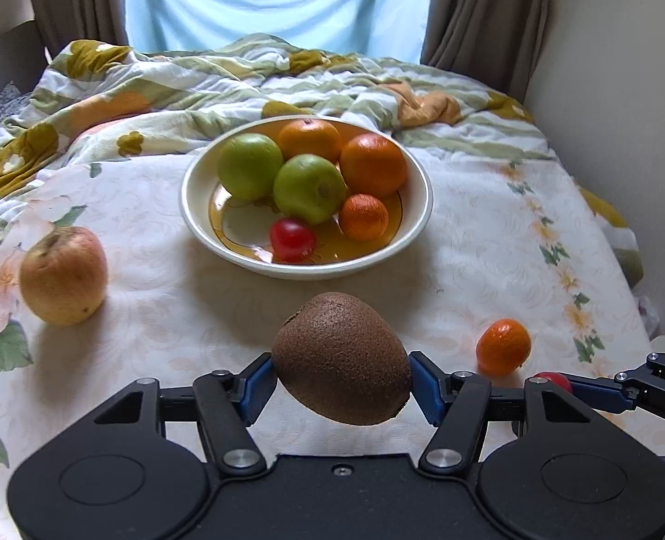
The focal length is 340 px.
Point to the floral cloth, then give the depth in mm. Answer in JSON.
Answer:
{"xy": [480, 236], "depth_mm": 282}

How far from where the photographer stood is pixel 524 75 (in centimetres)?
103.9

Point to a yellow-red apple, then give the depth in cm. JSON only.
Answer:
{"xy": [62, 276], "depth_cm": 16.5}

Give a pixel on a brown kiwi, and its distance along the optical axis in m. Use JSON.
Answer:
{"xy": [342, 358], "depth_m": 0.117}

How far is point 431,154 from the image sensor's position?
2.330 ft

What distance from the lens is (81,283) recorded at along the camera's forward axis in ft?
0.582

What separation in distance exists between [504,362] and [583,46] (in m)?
1.144

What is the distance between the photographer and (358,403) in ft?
0.380

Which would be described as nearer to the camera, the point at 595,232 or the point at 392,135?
the point at 595,232

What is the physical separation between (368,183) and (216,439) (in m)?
0.232

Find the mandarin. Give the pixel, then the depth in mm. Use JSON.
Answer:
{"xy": [502, 346], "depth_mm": 186}

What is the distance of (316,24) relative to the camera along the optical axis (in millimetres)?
1163

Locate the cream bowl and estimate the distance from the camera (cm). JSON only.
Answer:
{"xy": [191, 199], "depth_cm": 24.4}

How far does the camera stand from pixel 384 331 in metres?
0.127

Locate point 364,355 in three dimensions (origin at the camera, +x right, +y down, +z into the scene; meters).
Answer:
(0.011, 0.030, 0.118)

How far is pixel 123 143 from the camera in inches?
23.78

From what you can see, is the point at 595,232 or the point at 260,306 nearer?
the point at 260,306

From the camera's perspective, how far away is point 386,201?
0.927ft

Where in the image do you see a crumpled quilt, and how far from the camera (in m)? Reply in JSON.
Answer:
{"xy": [251, 71], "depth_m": 0.876}

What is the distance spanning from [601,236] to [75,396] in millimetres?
491

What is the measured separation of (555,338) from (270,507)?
0.831ft

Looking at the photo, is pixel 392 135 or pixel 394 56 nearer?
pixel 392 135

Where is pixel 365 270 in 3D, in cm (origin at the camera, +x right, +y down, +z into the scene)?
(2.4, 0.0, 24.8)
